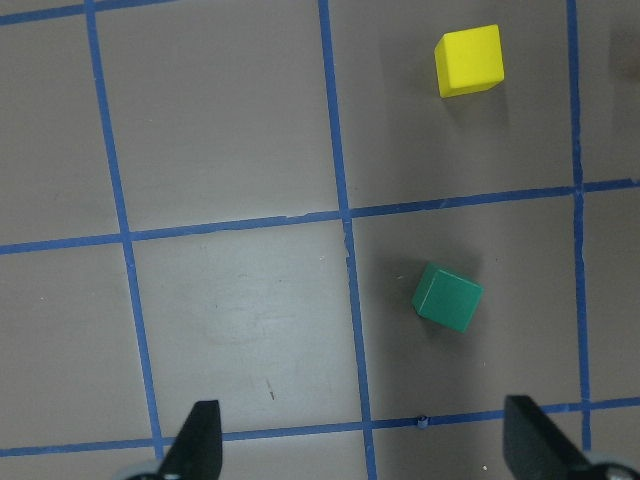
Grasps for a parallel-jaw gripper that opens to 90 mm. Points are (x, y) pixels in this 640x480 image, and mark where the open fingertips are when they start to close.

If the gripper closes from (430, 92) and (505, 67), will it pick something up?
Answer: Yes

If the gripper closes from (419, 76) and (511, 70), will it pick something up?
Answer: Yes

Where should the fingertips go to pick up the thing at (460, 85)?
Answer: [[423, 59], [504, 58]]

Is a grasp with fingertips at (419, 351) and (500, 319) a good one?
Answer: No

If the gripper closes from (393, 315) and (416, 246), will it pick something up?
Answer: No

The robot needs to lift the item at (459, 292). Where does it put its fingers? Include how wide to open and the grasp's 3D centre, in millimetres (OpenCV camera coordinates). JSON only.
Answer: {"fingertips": [[408, 279], [478, 309]], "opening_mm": 78, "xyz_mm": [124, 54, 477]}

